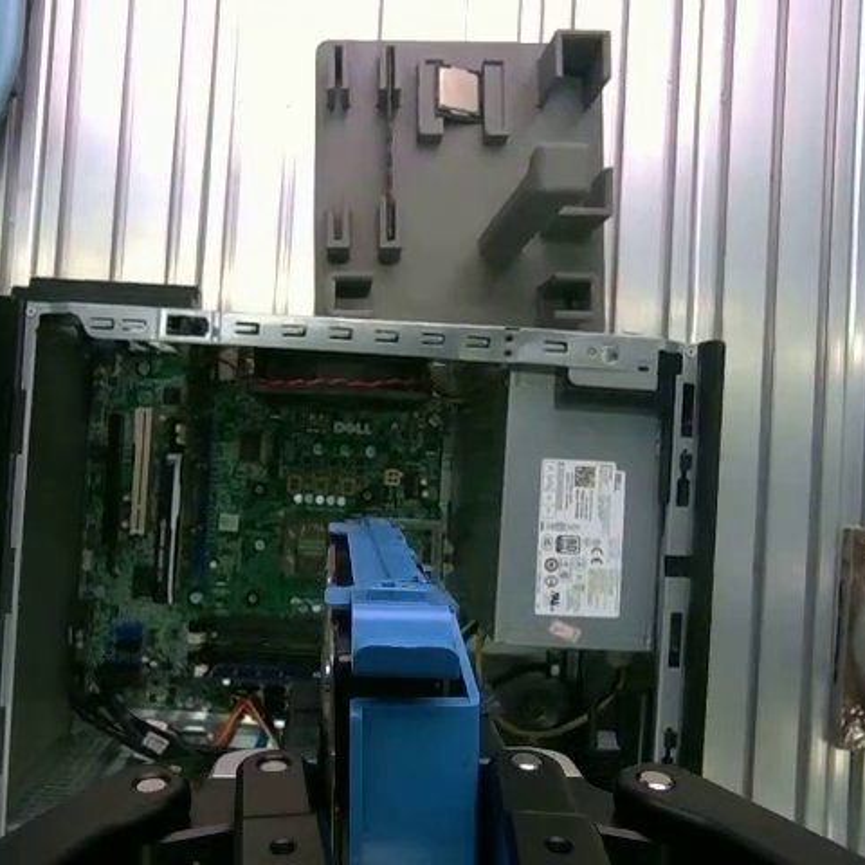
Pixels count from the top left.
Can you estimate how wide the white sticker at (582, 491) actually is? No need to be exact. -> Probably around 0.04 m.
What's the end-to-end length of the white sticker at (582, 491)? No need to be exact. -> It's about 0.08 m long.
